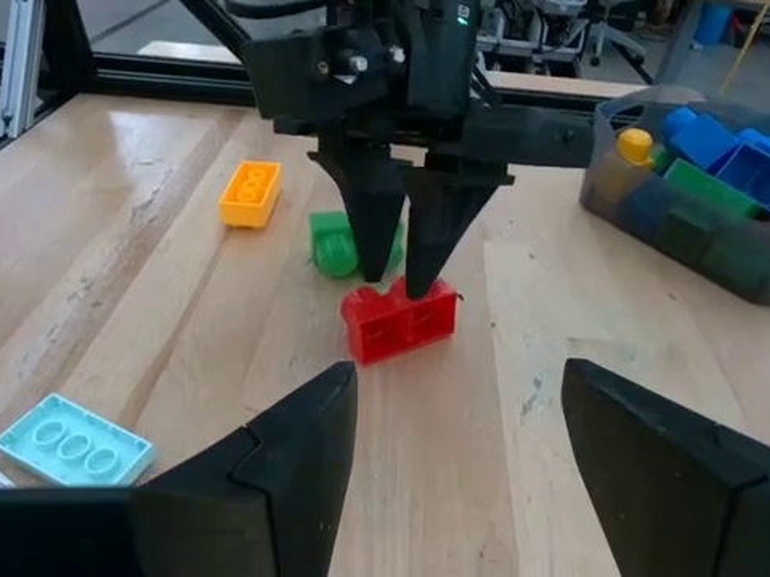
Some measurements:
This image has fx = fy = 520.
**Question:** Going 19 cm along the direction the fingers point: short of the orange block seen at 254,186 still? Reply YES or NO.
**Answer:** YES

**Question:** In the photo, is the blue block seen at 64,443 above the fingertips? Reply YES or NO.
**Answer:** NO.

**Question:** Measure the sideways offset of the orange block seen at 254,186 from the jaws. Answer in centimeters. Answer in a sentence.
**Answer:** The left/right gap between the gripper fingers and the orange block seen at 254,186 measures 12.9 cm to the left.

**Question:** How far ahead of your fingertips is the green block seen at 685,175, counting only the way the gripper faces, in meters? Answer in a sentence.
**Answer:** To be level with the green block seen at 685,175, the gripper must still advance 0.292 m.

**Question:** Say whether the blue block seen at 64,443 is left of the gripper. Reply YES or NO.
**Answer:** YES

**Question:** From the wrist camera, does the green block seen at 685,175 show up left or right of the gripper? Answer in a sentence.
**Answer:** For alignment with the green block seen at 685,175, the direction of travel is right.

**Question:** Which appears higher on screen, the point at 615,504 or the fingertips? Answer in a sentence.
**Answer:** The fingertips are higher in the image.

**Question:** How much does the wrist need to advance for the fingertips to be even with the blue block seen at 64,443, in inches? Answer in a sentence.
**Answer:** Looking down the gripper's axis, the fingertips are behind the blue block seen at 64,443 by 3.9 in.

